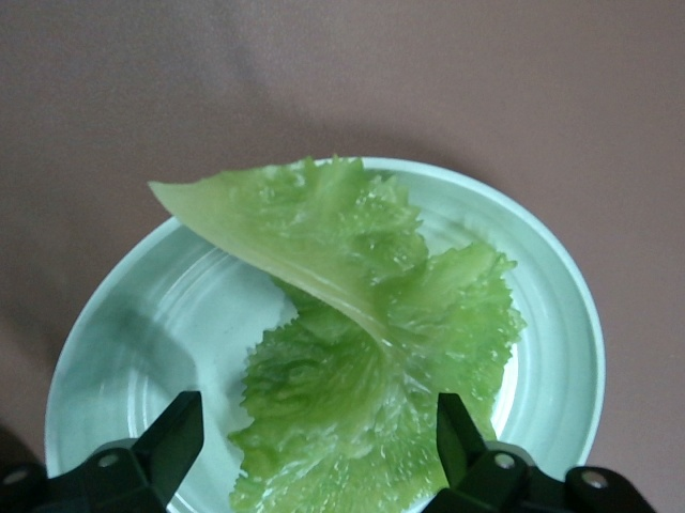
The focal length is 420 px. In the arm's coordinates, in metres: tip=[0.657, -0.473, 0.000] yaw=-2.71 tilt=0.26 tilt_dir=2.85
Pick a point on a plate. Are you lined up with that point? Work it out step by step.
Plate: at (169, 325)
Spot straight below the gripper: (319, 417)
Error right in the image ≈ -0.050 m
Error up in the image ≈ 0.047 m
Image right, in the arm's axes = (cos(yaw), sin(yaw)) = (cos(-2.71), sin(-2.71)) = (-0.908, -0.418)
Image up, in the arm's axes = (-sin(yaw), cos(yaw)) = (0.418, -0.908)
Move = error right * image right + error up * image up = -0.050 * (-0.908, -0.418) + 0.047 * (0.418, -0.908) = (0.065, -0.022) m
New position = tip + move = (0.657, -0.473) + (0.065, -0.022) = (0.722, -0.495) m
Length of the move = sqrt(0.065^2 + (-0.022)^2) = 0.069 m
Lined up (within 0.02 m)? 0.069 >= 0.02, so no
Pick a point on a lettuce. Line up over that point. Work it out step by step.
Lettuce: at (400, 325)
Spot straight below the gripper: (319, 417)
Error right in the image ≈ 0.025 m
Error up in the image ≈ 0.047 m
Image right, in the arm's axes = (cos(yaw), sin(yaw)) = (cos(-2.71), sin(-2.71)) = (-0.908, -0.418)
Image up, in the arm's axes = (-sin(yaw), cos(yaw)) = (0.418, -0.908)
Move = error right * image right + error up * image up = 0.025 * (-0.908, -0.418) + 0.047 * (0.418, -0.908) = (-0.003, -0.053) m
New position = tip + move = (0.657, -0.473) + (-0.003, -0.053) = (0.654, -0.526) m
Length of the move = sqrt((-0.003)^2 + (-0.053)^2) = 0.053 m
Lined up already (within 0.02 m)? 0.053 >= 0.02, so no
